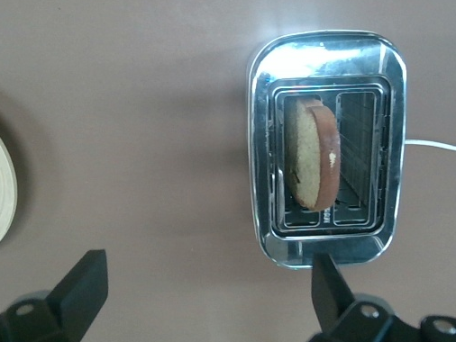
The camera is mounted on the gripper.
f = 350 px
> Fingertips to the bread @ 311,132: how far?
around 180 mm
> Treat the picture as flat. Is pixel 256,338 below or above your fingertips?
below
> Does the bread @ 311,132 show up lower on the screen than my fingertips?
no
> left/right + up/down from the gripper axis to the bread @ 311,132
79 mm to the right / 43 mm up
